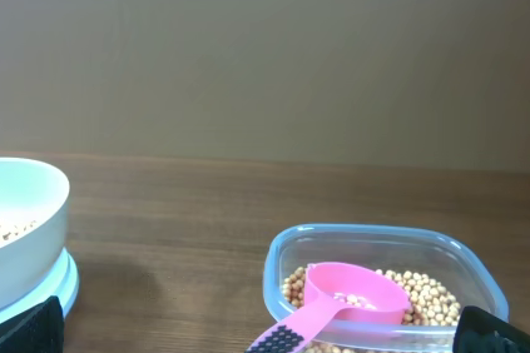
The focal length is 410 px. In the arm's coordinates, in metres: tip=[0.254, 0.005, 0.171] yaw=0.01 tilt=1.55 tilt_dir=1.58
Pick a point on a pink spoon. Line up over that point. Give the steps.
Pink spoon: pixel (337, 281)
Going straight down, the gripper lands: below the picture
Offset right in the picture ≈ 0.065 m
Offset up in the picture ≈ 0.186 m
Picture right, in the arm's axes = (cos(yaw), sin(yaw)) = (cos(0.01), sin(0.01)) = (1.000, 0.010)
Picture up, in the arm's axes = (-sin(yaw), cos(yaw)) = (-0.010, 1.000)
Move = offset right * picture right + offset up * picture up = 0.065 * (1.000, 0.010) + 0.186 * (-0.010, 1.000) = (0.063, 0.187) m
New position = tip + move = (0.254, 0.005) + (0.063, 0.187) = (0.317, 0.192) m
Distance to move = sqrt(0.063^2 + 0.187^2) = 0.197 m
Lined up to begin with (within 0.02 m)? 0.197 >= 0.02, so no
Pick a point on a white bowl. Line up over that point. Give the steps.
White bowl: pixel (11, 189)
Going straight down, the gripper lands: below the picture
Offset right in the picture ≈ -0.228 m
Offset up in the picture ≈ 0.258 m
Picture right, in the arm's axes = (cos(yaw), sin(yaw)) = (cos(0.01), sin(0.01)) = (1.000, 0.010)
Picture up, in the arm's axes = (-sin(yaw), cos(yaw)) = (-0.010, 1.000)
Move = offset right * picture right + offset up * picture up = -0.228 * (1.000, 0.010) + 0.258 * (-0.010, 1.000) = (-0.231, 0.256) m
New position = tip + move = (0.254, 0.005) + (-0.231, 0.256) = (0.023, 0.261) m
Distance to move = sqrt((-0.231)^2 + 0.256^2) = 0.345 m
Lined up to begin with (within 0.02 m)? 0.345 >= 0.02, so no
